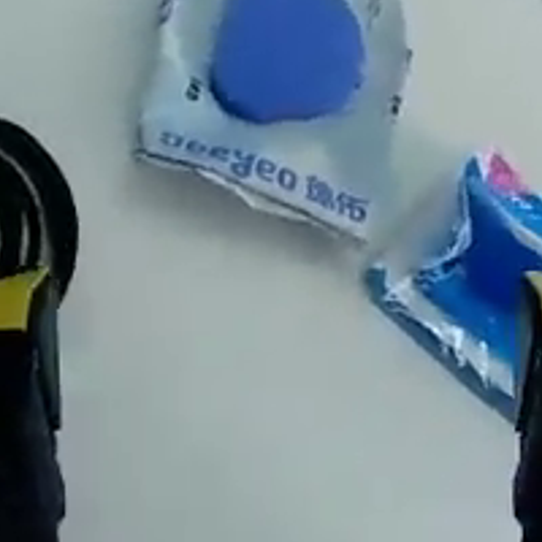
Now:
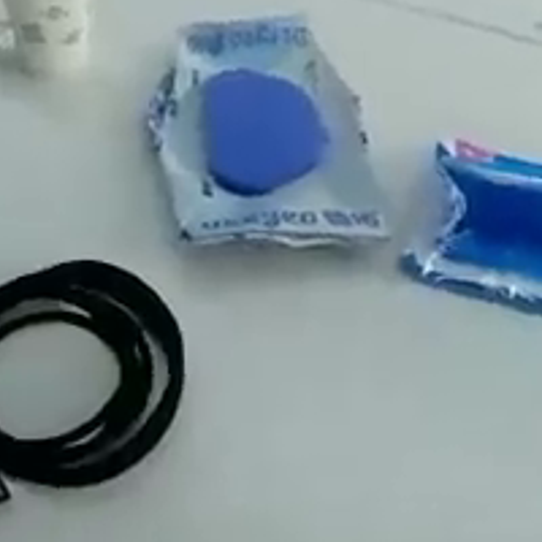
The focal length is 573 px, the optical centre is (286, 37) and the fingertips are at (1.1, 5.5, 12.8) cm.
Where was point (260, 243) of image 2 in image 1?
[216, 187]
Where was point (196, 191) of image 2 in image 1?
[180, 88]
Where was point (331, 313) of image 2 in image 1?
[268, 300]
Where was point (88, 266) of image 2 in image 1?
[11, 130]
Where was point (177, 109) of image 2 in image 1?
out of view
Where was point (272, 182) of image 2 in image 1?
[271, 114]
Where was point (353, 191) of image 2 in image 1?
[356, 165]
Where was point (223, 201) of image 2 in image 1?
[204, 114]
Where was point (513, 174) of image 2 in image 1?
[537, 236]
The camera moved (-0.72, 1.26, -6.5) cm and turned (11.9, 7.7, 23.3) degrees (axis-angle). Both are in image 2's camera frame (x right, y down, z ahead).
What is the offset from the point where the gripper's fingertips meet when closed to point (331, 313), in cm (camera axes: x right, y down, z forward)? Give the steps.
Same point in image 1: (268, 300)
Lens distortion: significant, but it mostly cancels in the depth
Corrected for the turn = (268, 300) rotated by (-11.9, -7.7, -23.3) degrees = (331, 458)
Shift in y = 458 - 313 = 145 px
Pixels from centre = 458 - 37 = 421 px
Depth = (focal length * move down - pixels from centre * move ahead) / shift = (573 * 1.26 - 421 * (-6.5)) / 145 = (721.98 - (-2736.5)) / 145 = 3458.48 / 145 = 23.9 cm
Right of the camera ≈ 2.1 cm
Down from the camera ≈ 12.6 cm
Offset = (right, down, depth) - fingertips = (2.1, 12.6, 23.9) - (1.1, 5.5, 12.8) = (1.0, 7.1, 11.1) cm
Is that point where the fingertips would close? no
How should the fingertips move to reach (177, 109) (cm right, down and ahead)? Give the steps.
Same point in image 1: out of view, so can't triangulate
Estimated depth ≈ 36.0 cm
Right of the camera ≈ -7.0 cm
Down from the camera ≈ 4.6 cm
Offset = (right, down, depth) - fingertips = (-7.0, 4.6, 36.0) - (1.1, 5.5, 12.8) = (-8.1, -0.9, 23.2) cm
Is that point where the fingertips would close? no
